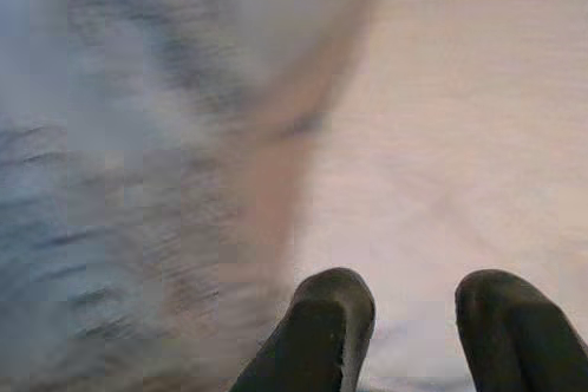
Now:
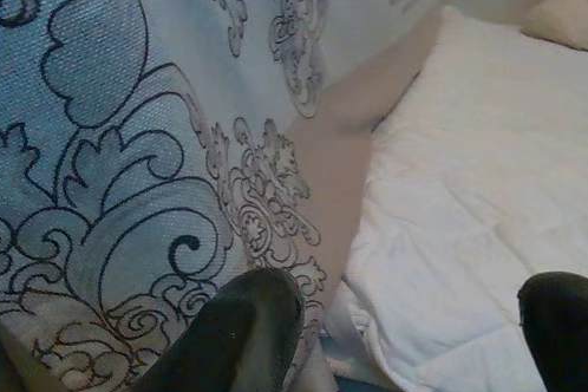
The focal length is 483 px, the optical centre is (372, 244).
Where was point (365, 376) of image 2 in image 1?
hidden
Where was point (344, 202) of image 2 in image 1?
[279, 211]
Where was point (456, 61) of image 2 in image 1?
[389, 36]
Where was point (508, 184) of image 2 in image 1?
[447, 155]
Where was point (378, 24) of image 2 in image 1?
[292, 20]
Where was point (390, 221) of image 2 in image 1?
[329, 219]
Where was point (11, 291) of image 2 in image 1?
out of view
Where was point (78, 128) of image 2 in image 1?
out of view
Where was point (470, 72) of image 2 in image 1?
[404, 44]
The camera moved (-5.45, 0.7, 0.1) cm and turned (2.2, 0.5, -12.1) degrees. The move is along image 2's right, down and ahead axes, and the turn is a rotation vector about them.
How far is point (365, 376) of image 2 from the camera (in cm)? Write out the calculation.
Match in image 1: hidden, so can't triangulate
Depth by eye ≈ 34.1 cm
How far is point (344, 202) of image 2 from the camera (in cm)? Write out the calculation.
Match in image 1: (279, 211)
Lens distortion: small
Corrected for the turn = (279, 211) rotated by (-2.2, -0.5, 12.1) degrees = (282, 210)
Disparity in x = 282 - 344 = -62 px
Pixels from centre = 282 - 372 = -90 px
Depth = (focal length × move right - pixels from centre × move ahead) / disparity = (483 × (-5.45) - (-90) × 0.1) / (-62) = (-2632.35 - (-9)) / (-62) = -2623.35 / (-62) = 42.3 cm
